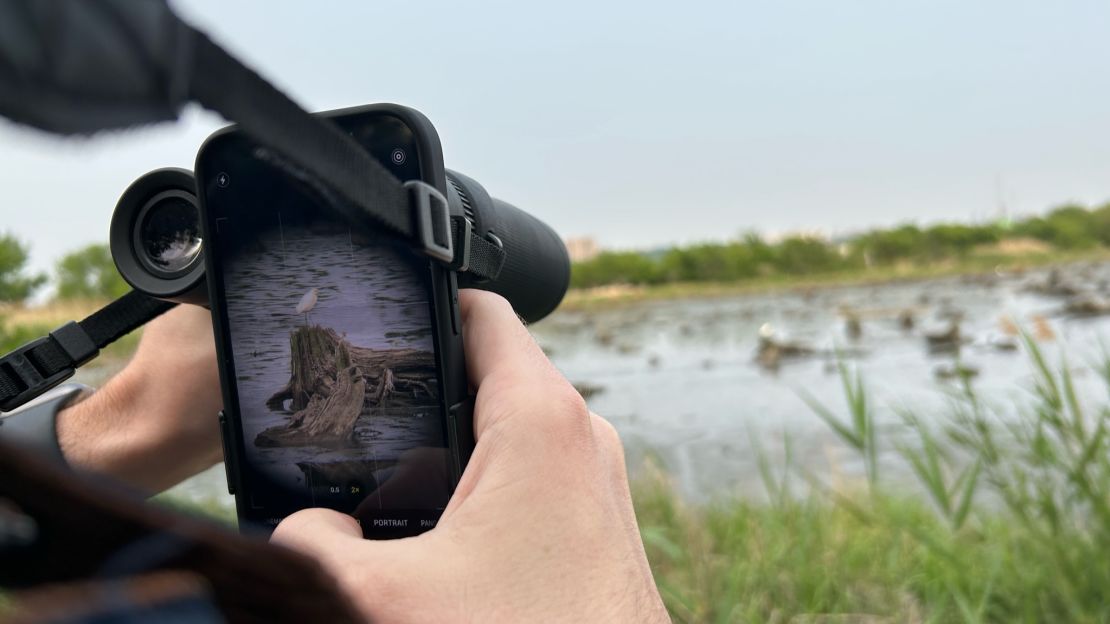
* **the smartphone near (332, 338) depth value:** 0.415 m.
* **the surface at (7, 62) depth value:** 0.222 m.
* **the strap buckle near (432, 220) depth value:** 0.337 m.
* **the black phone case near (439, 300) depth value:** 0.403 m.
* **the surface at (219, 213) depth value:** 0.415 m.
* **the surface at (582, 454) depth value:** 0.363 m.
